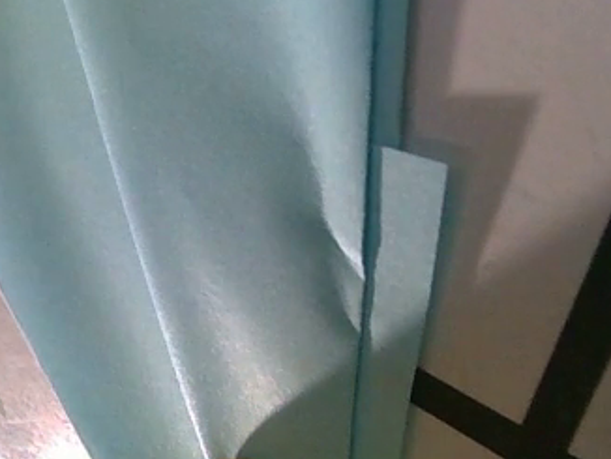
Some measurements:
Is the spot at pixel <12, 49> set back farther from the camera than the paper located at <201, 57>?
Yes.
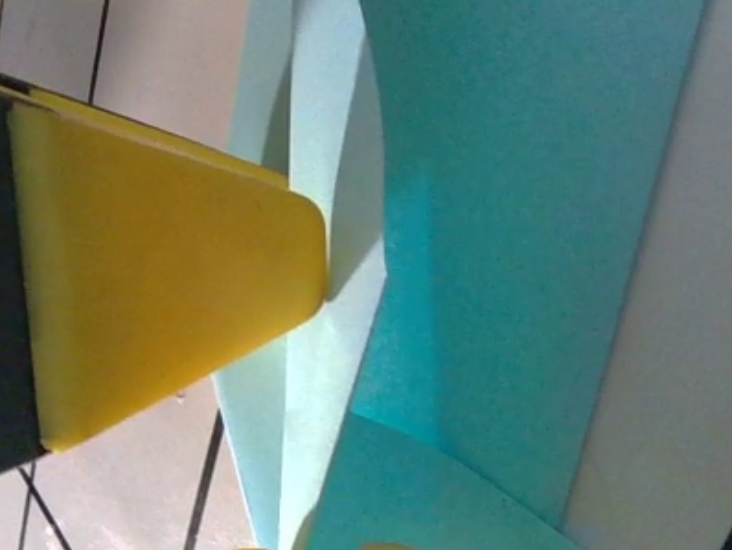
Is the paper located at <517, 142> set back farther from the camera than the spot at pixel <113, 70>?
No.
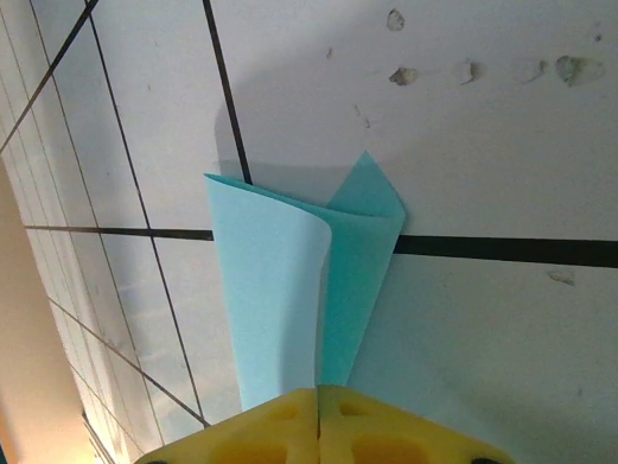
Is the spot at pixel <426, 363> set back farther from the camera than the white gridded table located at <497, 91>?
Yes.
